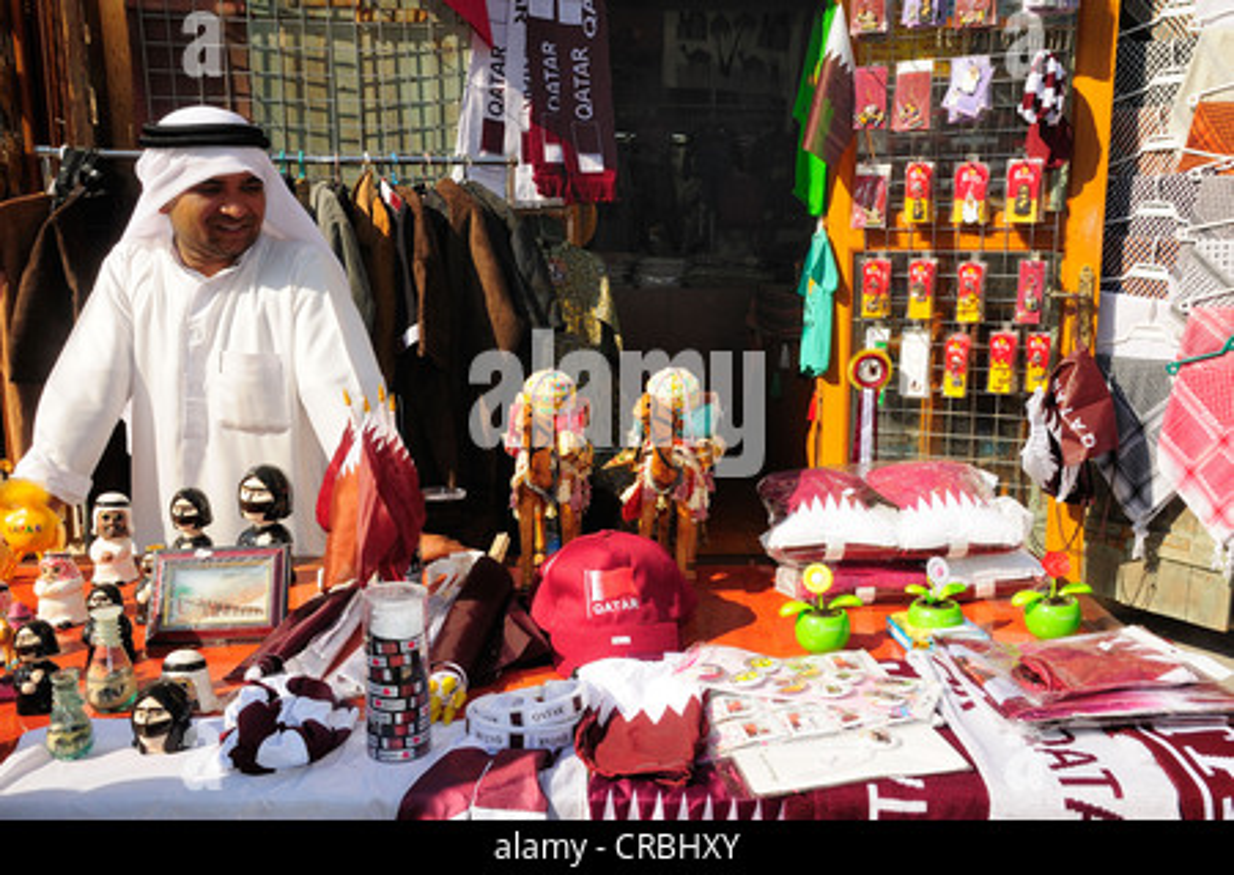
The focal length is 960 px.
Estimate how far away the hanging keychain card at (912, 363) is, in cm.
399.6
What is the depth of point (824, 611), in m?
2.285
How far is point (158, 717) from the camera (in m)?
1.786
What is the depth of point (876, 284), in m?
3.961
